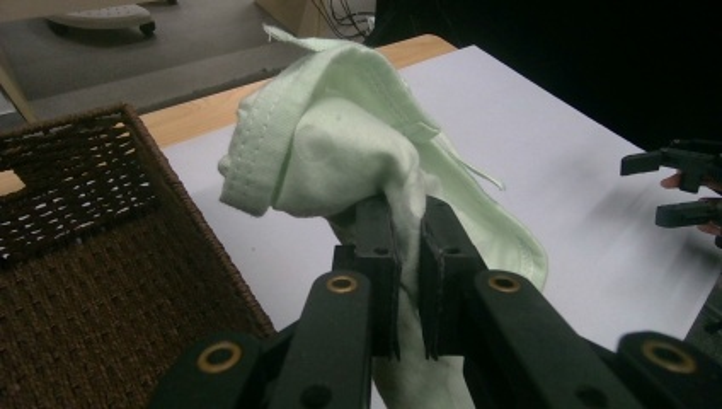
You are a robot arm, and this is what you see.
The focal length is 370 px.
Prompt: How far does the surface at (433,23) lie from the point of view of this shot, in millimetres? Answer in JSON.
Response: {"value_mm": 1280}

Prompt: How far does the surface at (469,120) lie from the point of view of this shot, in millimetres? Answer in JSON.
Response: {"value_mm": 547}

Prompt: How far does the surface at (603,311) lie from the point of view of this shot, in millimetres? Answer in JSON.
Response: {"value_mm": 368}

